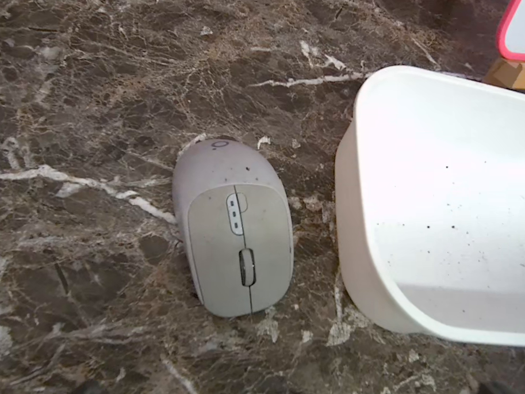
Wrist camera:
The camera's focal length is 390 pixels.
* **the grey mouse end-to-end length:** 9.9 centimetres
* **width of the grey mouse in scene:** 6.0 centimetres
